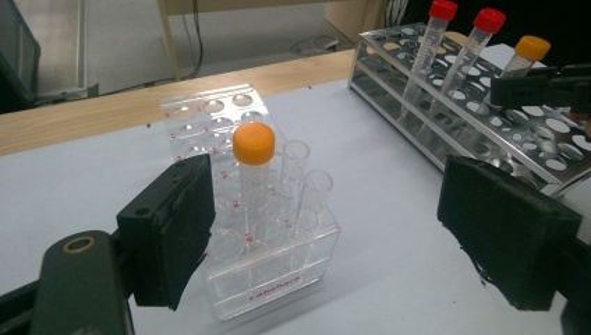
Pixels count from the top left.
Question: Does the orange cap seen at (252,134) surpass 0.038 m in width?
Answer: No

Question: If you measured straight from the metal perforated rack seen at (526,138) to the orange cap seen at (252,134) with a ruler, what would you get?
Answer: About 0.226 m

